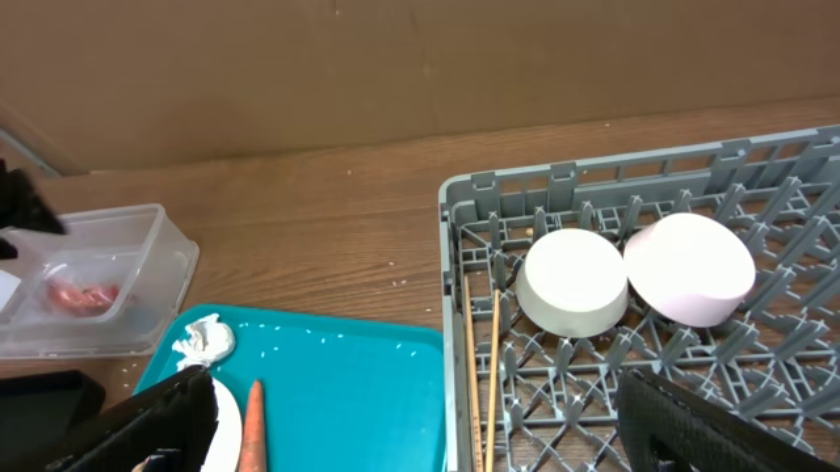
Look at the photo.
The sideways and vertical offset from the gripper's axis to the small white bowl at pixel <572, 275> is 155 mm right and 145 mm down.
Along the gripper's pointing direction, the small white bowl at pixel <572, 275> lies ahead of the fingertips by 301 mm.
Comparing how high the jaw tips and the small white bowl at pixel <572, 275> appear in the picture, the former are lower.
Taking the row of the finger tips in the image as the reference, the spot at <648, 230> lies above it.
